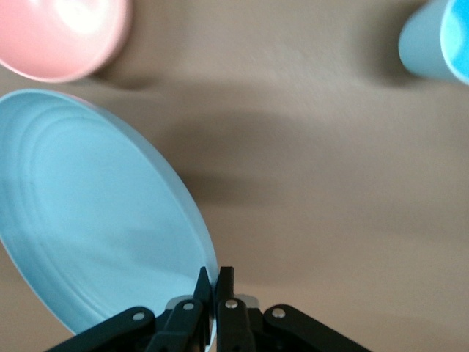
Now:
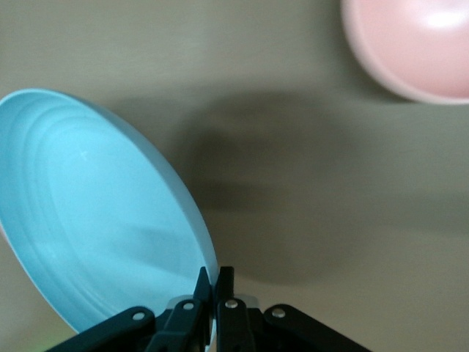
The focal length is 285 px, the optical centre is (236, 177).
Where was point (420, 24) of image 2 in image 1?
[53, 17]
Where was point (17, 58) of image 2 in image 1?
out of view
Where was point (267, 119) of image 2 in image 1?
out of view
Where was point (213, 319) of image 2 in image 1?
on the gripper
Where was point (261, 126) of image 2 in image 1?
out of view
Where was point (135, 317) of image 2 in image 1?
on the gripper
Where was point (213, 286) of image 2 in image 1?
on the gripper
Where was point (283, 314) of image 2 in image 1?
on the gripper
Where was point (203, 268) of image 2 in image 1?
on the gripper
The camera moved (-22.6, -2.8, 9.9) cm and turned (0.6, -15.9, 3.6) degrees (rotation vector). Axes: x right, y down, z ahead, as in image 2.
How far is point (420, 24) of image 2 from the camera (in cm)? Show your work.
Same point in image 1: (53, 17)
Lens distortion: small
Corrected for the turn = (53, 17) rotated by (-0.6, 15.9, -3.6) degrees = (143, 48)
Parallax in x = 143 − 420 = -277 px
Pixels from centre = 143 − 236 = -93 px
Depth = (focal length × move right − pixels from centre × move ahead) / parallax = (285 × (-22.6) − (-93) × 9.9) / (-277) = (-6441 − (-920.7)) / (-277) = -5520.3 / (-277) = 19.9 cm
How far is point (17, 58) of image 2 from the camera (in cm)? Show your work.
Same point in image 1: out of view, so can't triangulate
Depth by eye ≈ 32.8 cm
